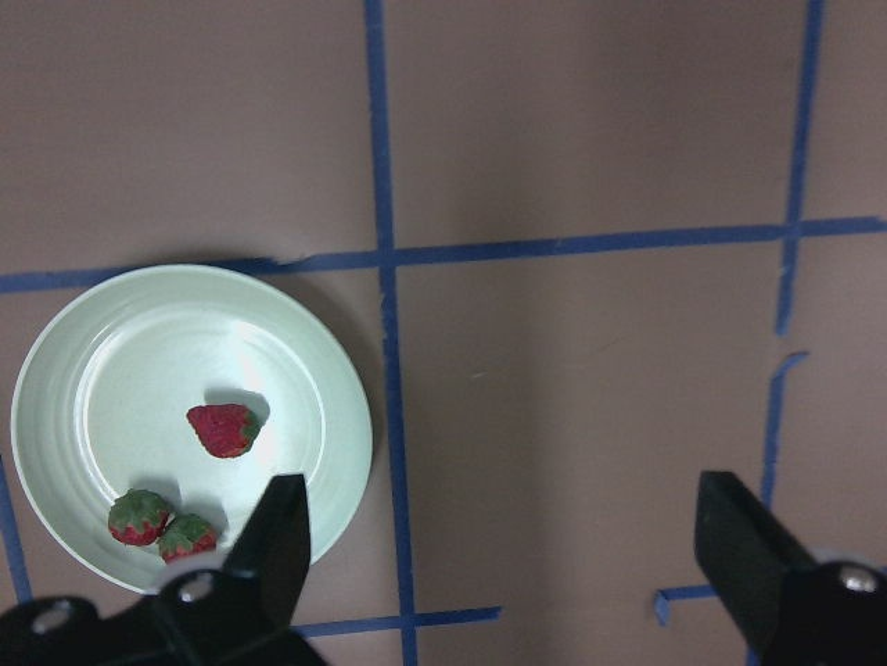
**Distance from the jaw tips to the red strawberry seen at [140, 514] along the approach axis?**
184 mm

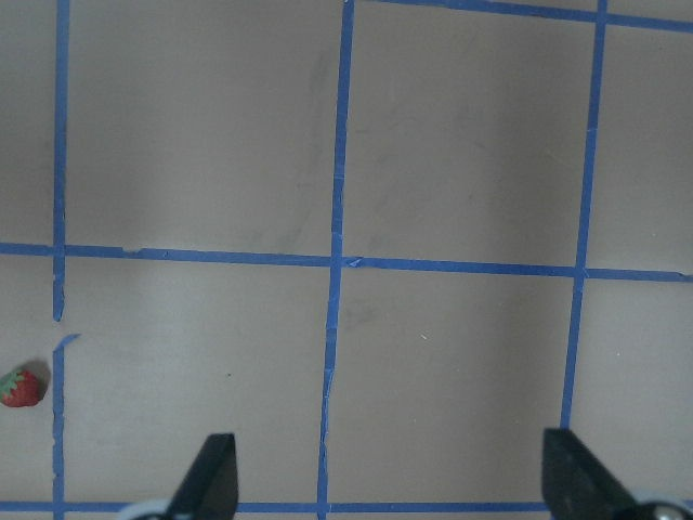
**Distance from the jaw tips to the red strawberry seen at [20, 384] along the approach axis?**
257 mm

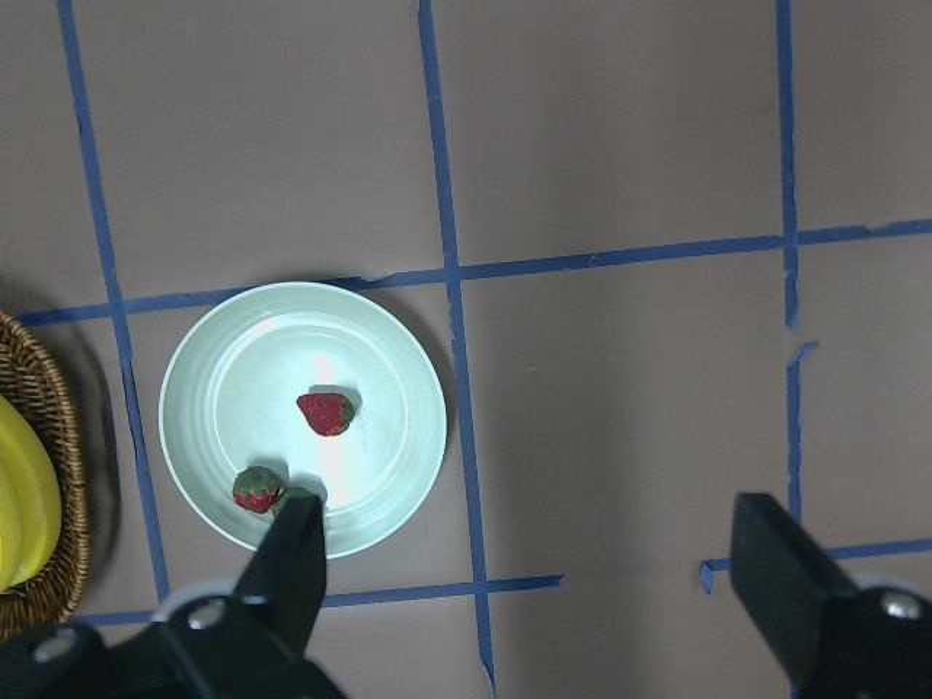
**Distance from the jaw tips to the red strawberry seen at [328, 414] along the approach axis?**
289 mm

